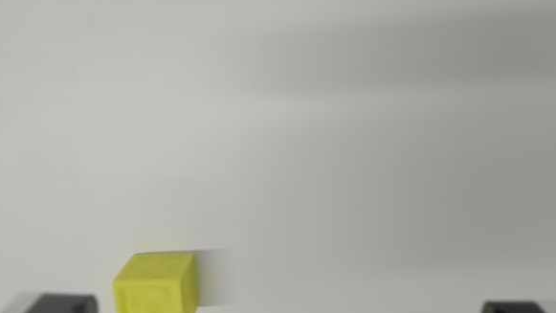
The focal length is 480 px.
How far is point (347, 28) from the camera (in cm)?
39.1
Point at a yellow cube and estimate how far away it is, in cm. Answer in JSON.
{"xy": [155, 297], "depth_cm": 39.2}
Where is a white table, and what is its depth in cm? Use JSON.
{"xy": [363, 143], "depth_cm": 41.2}
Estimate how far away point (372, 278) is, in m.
0.439
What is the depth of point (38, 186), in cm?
42.1
